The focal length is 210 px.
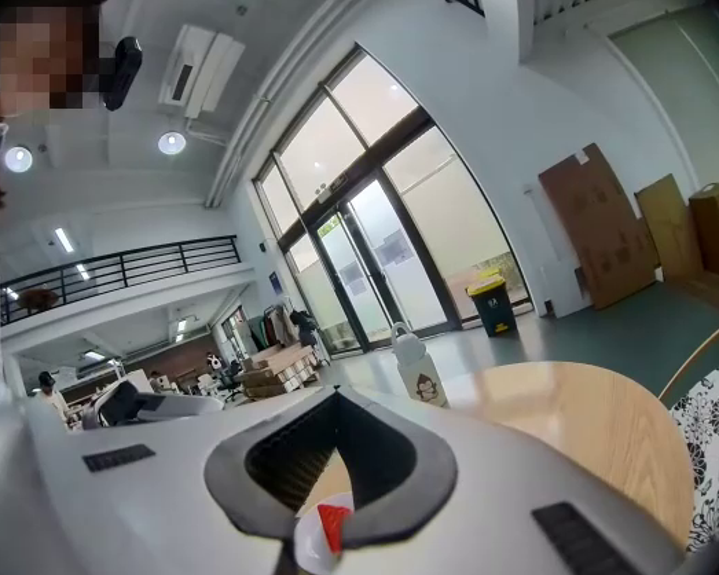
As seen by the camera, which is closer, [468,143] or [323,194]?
[468,143]

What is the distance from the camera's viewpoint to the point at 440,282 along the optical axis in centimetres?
255.1

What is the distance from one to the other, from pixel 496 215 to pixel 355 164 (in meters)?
1.949

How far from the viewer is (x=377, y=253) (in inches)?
117.39

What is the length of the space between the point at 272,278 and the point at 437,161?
341.2 centimetres

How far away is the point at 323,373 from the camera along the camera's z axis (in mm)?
3266

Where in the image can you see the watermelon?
(332,524)

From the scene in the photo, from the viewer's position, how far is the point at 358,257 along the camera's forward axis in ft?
10.247

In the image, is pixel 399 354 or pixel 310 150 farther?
pixel 310 150

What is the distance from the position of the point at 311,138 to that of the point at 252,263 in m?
2.804

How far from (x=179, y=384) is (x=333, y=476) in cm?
681.5

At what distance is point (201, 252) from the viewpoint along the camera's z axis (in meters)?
3.674

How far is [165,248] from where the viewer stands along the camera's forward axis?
10.173ft

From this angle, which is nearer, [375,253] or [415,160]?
[415,160]

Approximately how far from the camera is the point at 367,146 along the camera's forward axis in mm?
2551

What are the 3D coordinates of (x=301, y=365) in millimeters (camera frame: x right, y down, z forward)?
(-860, 1185, 2960)

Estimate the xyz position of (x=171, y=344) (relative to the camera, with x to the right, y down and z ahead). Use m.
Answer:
(-5.354, 1.668, 4.470)

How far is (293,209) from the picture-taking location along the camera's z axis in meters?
3.625
